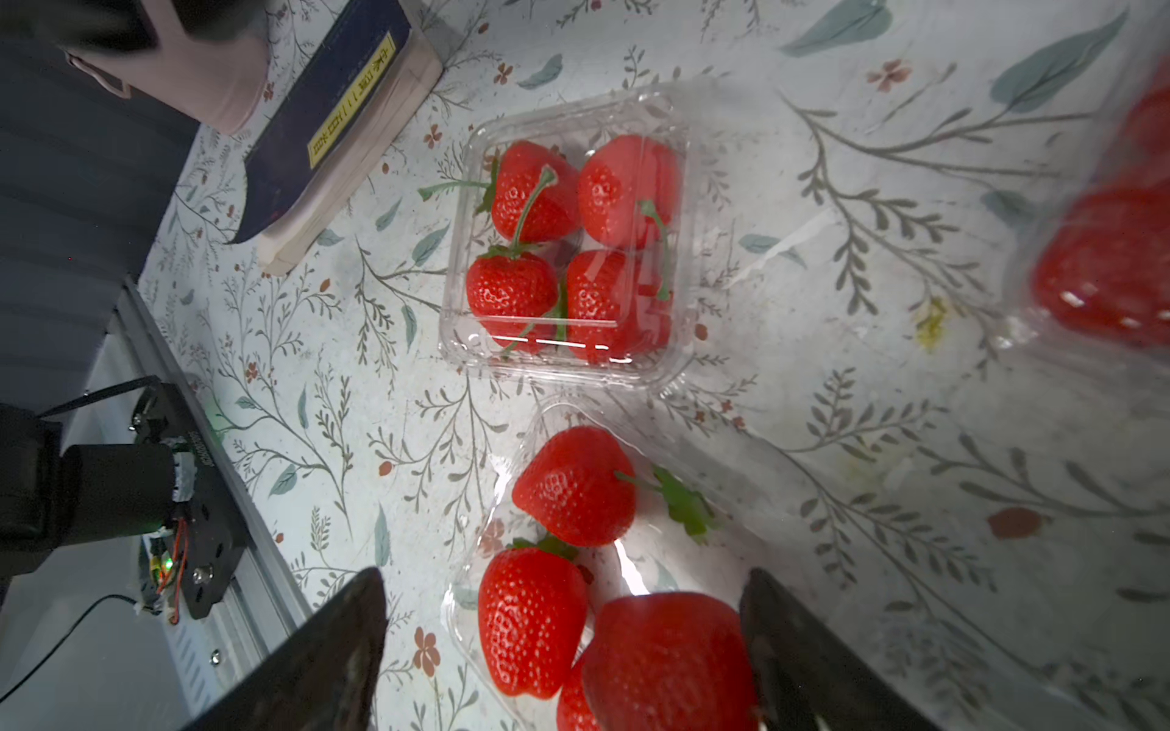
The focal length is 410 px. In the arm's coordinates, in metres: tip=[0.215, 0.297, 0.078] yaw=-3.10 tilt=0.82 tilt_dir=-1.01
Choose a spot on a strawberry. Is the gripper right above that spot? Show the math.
Strawberry: at (534, 602)
Spot straight below the gripper: (654, 543)
Offset right in the image ~ -0.032 m
Offset up in the image ~ -0.015 m
Image right, in the arm's axes = (cos(yaw), sin(yaw)) = (cos(-3.10), sin(-3.10)) = (-0.999, -0.042)
Image up, in the arm's axes = (-sin(yaw), cos(yaw)) = (0.042, -0.999)
Move = offset right * image right + offset up * image up = -0.032 * (-0.999, -0.042) + (-0.015) * (0.042, -0.999) = (0.031, 0.016) m
Target = tip + move = (0.215, 0.297) + (0.031, 0.016) = (0.246, 0.313) m
Length of the move = sqrt(0.031**2 + 0.016**2) = 0.035 m
Lined up (within 0.02 m)? 0.035 >= 0.02, so no
